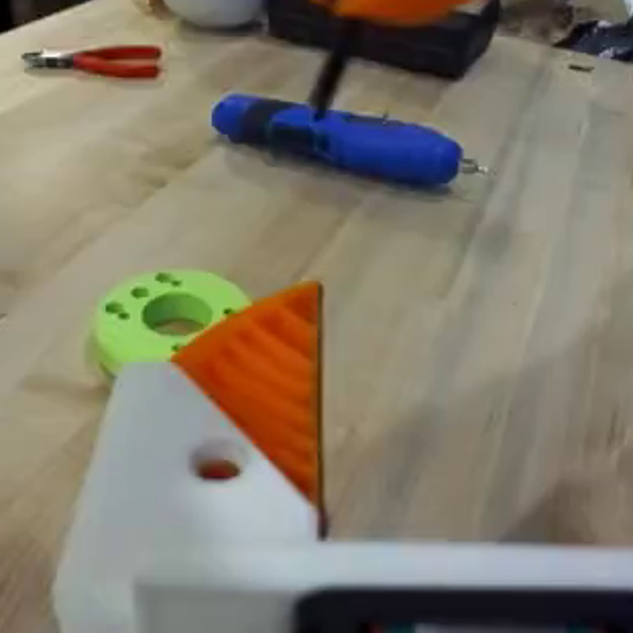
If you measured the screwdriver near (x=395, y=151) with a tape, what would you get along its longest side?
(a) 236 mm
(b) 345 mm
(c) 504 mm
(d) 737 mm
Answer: a
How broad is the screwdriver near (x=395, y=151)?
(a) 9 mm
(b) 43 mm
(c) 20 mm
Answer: b
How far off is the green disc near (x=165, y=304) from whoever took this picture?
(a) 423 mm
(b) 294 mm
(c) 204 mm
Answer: a
